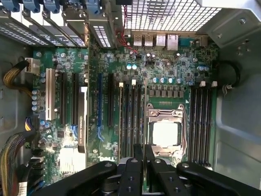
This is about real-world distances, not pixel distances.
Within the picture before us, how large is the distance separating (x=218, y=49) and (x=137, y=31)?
0.149 meters

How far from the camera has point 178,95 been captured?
0.914 feet

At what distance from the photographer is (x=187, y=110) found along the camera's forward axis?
283mm

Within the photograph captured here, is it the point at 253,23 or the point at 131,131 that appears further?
the point at 131,131

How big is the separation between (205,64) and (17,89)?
0.312 metres

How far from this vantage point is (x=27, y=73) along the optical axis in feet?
0.864

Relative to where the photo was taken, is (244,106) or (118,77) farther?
(118,77)

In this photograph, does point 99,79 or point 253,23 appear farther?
point 99,79

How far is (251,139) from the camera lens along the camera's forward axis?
0.202 metres

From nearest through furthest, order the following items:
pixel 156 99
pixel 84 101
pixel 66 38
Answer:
pixel 84 101 → pixel 66 38 → pixel 156 99

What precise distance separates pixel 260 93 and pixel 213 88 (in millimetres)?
86

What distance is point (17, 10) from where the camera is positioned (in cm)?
16.1

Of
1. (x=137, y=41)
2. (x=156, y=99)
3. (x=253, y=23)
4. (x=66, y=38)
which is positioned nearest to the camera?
(x=253, y=23)

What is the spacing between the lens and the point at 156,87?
0.278 metres

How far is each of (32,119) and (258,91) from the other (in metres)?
0.330

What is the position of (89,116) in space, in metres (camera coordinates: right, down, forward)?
(-0.054, 0.021, 0.212)

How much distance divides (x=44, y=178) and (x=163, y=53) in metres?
0.303

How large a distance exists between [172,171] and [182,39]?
0.759 ft

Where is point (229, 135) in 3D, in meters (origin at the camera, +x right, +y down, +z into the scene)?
(0.155, 0.056, 0.250)

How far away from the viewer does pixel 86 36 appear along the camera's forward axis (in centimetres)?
20.8

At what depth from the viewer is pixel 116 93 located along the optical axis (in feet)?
0.915

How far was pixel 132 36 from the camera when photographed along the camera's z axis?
25.8 centimetres

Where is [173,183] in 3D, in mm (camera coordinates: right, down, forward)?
(22, 42, 80)
